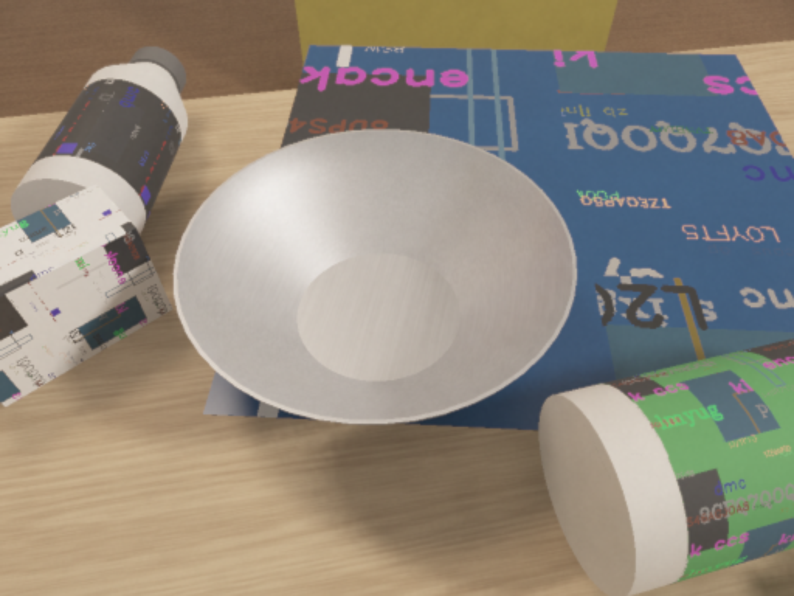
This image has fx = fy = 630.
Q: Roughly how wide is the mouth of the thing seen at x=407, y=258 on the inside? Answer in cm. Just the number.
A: 15
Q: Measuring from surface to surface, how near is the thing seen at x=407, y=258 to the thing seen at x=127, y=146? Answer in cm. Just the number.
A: 4
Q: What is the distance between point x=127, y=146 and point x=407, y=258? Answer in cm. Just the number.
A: 14
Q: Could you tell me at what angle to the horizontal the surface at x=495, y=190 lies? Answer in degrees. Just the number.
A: 52
